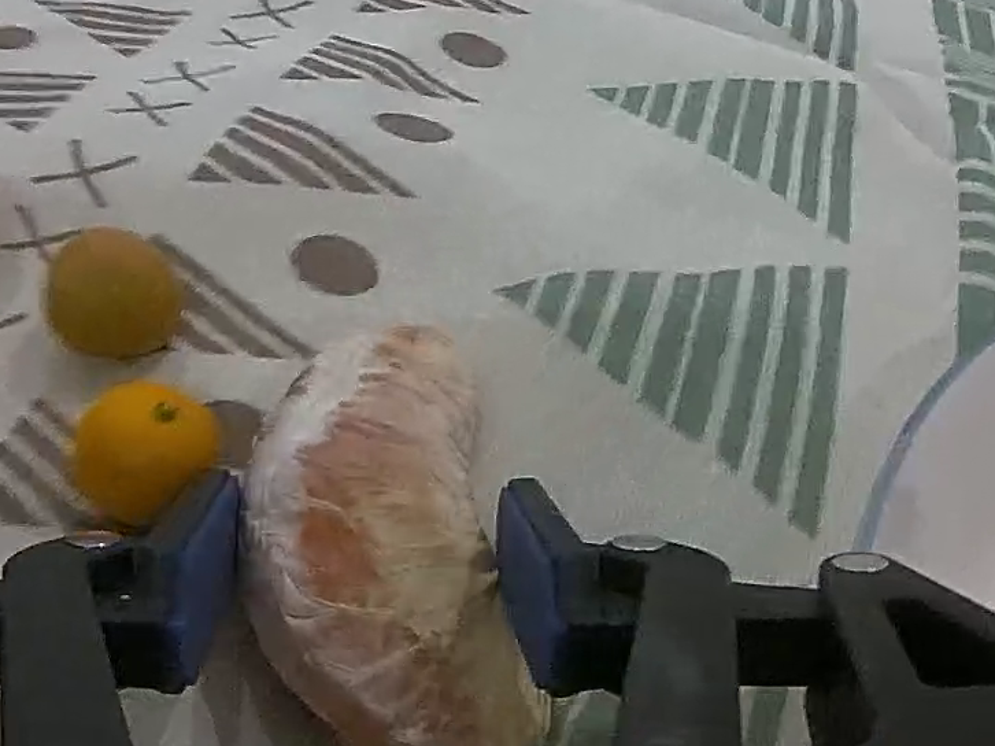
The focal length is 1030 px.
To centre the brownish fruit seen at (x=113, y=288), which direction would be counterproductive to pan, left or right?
right
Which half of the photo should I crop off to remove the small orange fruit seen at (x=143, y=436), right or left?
left
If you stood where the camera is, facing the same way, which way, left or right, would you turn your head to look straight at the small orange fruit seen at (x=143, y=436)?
left
